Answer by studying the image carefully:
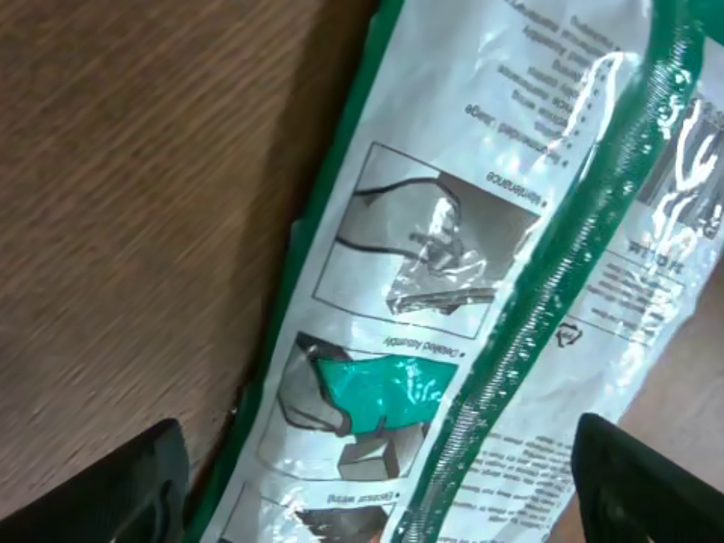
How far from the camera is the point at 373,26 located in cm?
10.8

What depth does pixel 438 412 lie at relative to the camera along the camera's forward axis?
0.142 meters

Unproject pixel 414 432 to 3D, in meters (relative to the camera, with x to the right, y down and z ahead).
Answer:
(0.015, 0.046, 0.140)

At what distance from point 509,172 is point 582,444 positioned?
0.212 feet

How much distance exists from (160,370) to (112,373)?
0.011m

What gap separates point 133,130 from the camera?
4.31 inches

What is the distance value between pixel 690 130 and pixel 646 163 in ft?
0.054

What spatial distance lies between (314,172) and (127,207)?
44 mm

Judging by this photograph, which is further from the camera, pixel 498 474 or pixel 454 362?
pixel 498 474

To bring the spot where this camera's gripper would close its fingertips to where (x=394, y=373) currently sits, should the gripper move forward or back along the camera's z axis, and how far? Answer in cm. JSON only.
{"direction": "forward", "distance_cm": 3.4}

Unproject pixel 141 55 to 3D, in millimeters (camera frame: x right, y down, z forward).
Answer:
(-47, -46, 105)

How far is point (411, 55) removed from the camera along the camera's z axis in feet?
0.358

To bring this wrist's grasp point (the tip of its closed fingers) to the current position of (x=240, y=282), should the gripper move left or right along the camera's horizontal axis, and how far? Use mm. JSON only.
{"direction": "left", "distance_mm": 34}

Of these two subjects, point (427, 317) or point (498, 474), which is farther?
point (498, 474)

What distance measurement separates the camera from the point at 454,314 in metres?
0.130

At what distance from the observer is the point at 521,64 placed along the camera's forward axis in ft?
0.372

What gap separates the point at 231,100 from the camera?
0.113 meters

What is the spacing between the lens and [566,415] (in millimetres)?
162

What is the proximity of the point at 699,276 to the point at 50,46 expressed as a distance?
0.184 meters

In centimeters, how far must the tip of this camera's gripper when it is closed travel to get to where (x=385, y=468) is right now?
5.2

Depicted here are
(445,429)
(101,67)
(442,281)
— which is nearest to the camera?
(101,67)

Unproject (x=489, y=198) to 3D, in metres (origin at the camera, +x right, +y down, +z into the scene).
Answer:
(0.032, -0.018, 0.121)

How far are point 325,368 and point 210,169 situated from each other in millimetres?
55

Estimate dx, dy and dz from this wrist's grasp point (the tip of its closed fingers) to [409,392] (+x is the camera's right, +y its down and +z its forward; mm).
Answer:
(10, -1, 39)

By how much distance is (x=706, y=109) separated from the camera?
0.422ft

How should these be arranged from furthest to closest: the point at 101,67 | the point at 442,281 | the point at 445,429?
the point at 445,429, the point at 442,281, the point at 101,67

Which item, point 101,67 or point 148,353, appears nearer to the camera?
point 101,67
